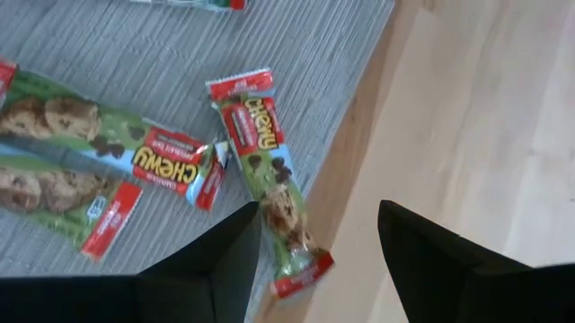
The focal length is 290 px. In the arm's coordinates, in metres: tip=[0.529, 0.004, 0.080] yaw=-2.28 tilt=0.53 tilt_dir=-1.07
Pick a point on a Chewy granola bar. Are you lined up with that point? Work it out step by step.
Chewy granola bar: at (269, 171)
Where the gripper would land: (286, 208)
Offset right in the image ≈ -0.011 m
Offset up in the image ≈ 0.022 m
Image right, in the arm's axes = (cos(yaw), sin(yaw)) = (cos(-2.28), sin(-2.28)) = (-0.651, -0.759)
Image up, in the arm's axes = (-sin(yaw), cos(yaw)) = (0.759, -0.651)
Move = offset right · image right + offset up · image up = -0.011 · (-0.651, -0.759) + 0.022 · (0.759, -0.651) = (0.024, -0.006) m
New position = tip + move = (0.529, 0.004) + (0.024, -0.006) = (0.553, -0.002) m
Distance to move = √(0.024² + (-0.006)²) = 0.025 m
Lined up (within 0.02 m)? 0.025 ≥ 0.02, so no
